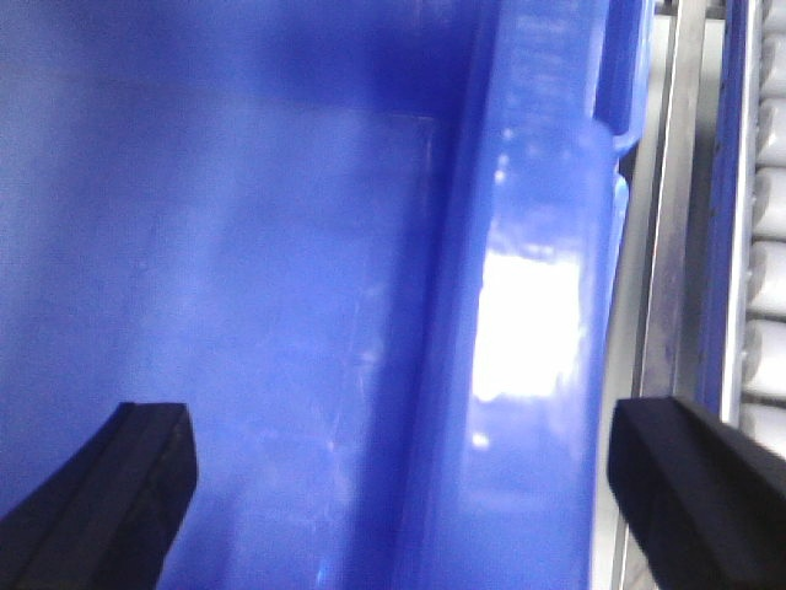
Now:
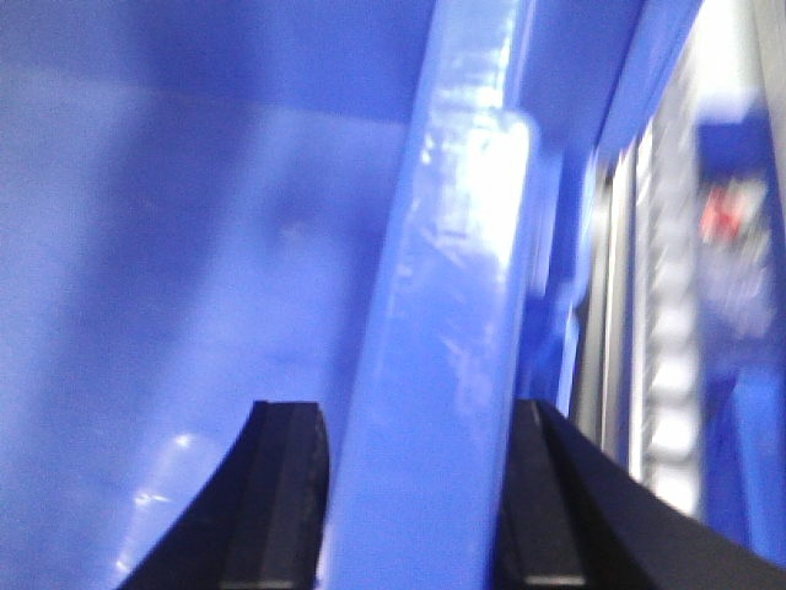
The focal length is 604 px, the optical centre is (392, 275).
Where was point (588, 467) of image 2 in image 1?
on the gripper
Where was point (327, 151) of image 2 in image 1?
out of view
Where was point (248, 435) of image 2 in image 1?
on the gripper
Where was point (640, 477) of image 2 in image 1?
[732, 416]
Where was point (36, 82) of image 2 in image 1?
out of view
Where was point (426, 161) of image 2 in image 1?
moved
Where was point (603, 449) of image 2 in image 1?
[688, 394]
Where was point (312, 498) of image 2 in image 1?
on the gripper
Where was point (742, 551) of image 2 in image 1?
on the gripper
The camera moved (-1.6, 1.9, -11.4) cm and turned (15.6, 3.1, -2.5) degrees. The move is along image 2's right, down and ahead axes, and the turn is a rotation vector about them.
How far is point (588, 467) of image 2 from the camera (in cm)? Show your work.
Same point in image 1: it moves with the camera, so can't triangulate
Estimated depth ≈ 8.7 cm
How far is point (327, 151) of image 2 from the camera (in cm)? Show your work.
Same point in image 1: out of view, so can't triangulate
Estimated depth ≈ 28.8 cm
